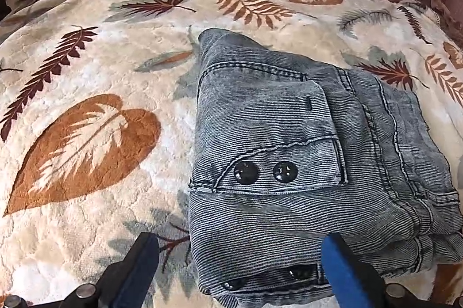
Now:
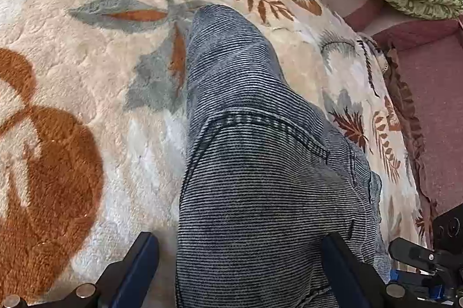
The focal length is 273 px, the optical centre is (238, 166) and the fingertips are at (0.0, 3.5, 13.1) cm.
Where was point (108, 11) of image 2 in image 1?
[155, 63]
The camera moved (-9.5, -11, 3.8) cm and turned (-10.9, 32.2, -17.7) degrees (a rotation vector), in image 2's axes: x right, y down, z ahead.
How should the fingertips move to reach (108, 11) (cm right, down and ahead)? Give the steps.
Same point in image 1: (155, 63)
Lens distortion: significant, but it mostly cancels in the depth
With the camera's turn undone = (155, 63) rotated by (10.9, -32.2, 17.7) degrees = (-27, -131)
Disparity in y = -131 − 11 = -142 px
Pixels from centre = -131 − 166 = -297 px
Depth = (focal length × move down − pixels from centre × move ahead) / disparity = (273 × (-11) − (-297) × 3.8) / (-142) = (-3003 − (-1128.6)) / (-142) = -1874.4 / (-142) = 13.2 cm
Right of the camera ≈ -7.9 cm
Down from the camera ≈ -9.4 cm
From the fingertips = (right, down, depth) − fingertips = (-7.9, -9.4, 13.2) − (0.0, 3.5, 13.1) = (-7.9, -12.9, 0.1) cm
Between the fingers? no
